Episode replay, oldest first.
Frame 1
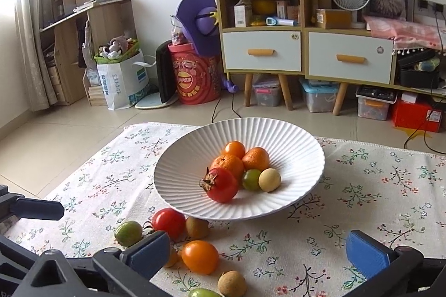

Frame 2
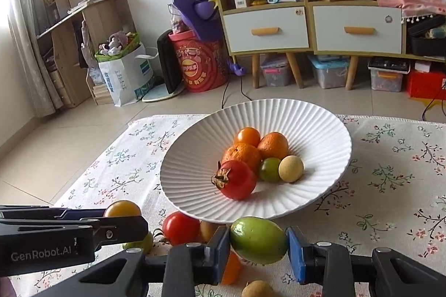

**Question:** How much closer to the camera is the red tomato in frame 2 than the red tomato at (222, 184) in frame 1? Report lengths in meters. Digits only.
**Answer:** 0.043

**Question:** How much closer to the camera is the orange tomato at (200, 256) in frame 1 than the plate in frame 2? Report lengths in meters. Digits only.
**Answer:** 0.065

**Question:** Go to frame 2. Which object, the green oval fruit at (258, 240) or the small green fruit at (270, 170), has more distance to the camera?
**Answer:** small green fruit

